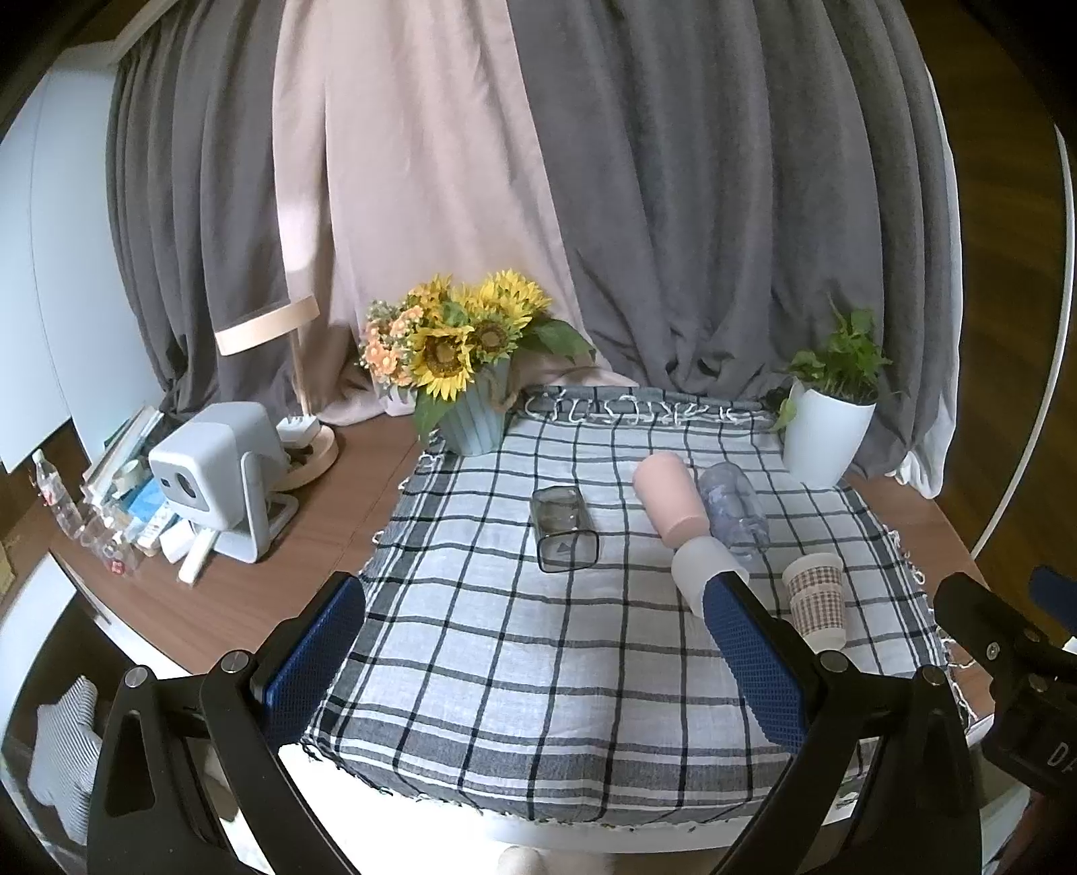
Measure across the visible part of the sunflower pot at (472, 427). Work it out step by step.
Actual size ≈ 13.7 cm
Opposite edges: (455, 451), (508, 383)
Apparent size = √((508 - 455)² + (451 - 383)²) = 86 px
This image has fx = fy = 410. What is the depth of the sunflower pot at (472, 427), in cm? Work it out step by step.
Distance from the camera = focal length · actual size / apparent size = 410 · 13.7 / 86 = 65.3 cm
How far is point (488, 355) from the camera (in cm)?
48.3
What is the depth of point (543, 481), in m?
0.588
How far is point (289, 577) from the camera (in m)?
0.449
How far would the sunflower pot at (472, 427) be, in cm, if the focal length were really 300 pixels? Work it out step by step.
Distance from the camera = focal length · actual size / apparent size = 300 · 13.7 / 86 = 47.8 cm
